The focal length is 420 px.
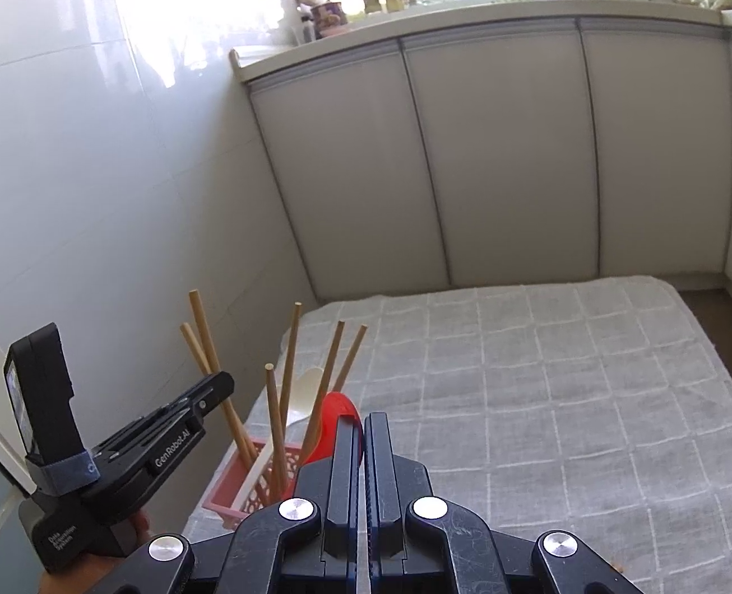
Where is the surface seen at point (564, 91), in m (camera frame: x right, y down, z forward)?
(0.413, -0.433, 0.726)

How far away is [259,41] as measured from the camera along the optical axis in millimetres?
951

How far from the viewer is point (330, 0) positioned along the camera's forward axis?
3.857 ft

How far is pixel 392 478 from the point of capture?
2.86 inches

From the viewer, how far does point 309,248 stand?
3.636 feet

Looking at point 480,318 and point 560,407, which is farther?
point 480,318

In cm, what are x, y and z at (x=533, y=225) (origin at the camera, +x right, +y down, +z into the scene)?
(38.9, -16.8, 90.7)

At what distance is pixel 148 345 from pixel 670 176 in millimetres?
1115

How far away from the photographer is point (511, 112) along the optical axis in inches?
31.00

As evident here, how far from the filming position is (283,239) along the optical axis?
104.6cm

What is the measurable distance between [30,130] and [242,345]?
0.603 meters

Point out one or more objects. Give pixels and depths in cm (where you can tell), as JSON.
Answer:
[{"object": "pink lattice basket", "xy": [234, 483], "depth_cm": 29.4}, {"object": "red spoon", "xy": [332, 417]}, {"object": "white tiled wall", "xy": [50, 188], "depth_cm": 44.6}, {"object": "grey checked cloth", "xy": [554, 411], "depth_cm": 38.1}, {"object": "white plastic spoon", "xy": [302, 390]}]

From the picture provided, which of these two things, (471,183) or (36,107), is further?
(471,183)

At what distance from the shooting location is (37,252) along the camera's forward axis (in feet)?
1.408

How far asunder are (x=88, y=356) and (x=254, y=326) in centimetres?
43.1

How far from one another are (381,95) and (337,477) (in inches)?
35.72

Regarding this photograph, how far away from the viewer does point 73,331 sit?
0.480m
